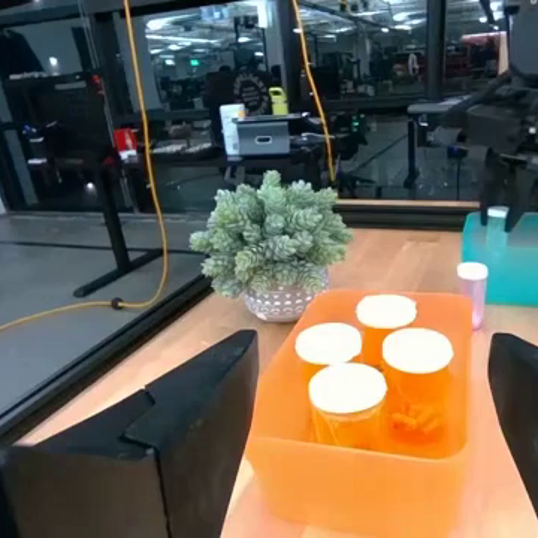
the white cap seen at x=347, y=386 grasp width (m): 0.04
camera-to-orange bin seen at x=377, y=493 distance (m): 0.25
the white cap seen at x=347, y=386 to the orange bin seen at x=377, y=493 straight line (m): 0.06
